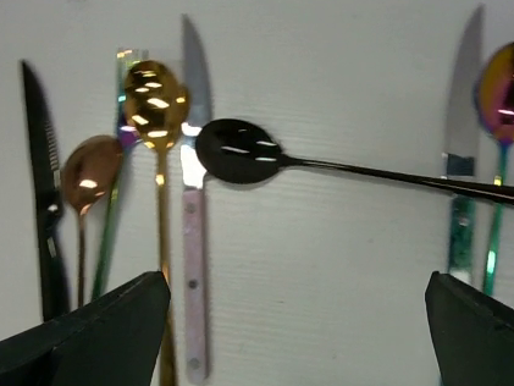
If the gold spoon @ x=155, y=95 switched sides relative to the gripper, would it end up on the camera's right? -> yes
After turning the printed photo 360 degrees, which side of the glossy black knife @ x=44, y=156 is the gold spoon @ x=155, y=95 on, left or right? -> right
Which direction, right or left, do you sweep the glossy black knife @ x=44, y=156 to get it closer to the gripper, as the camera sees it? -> right
